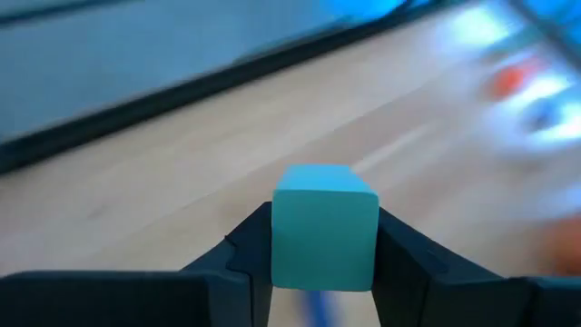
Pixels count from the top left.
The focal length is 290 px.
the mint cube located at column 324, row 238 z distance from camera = 0.083 meters
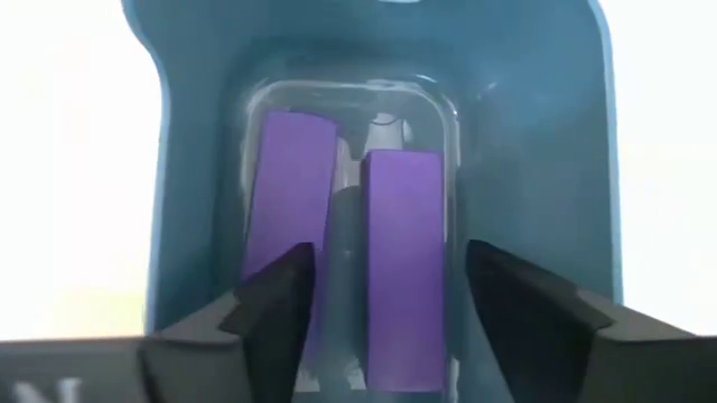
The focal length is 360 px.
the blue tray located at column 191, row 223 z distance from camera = 0.096 meters
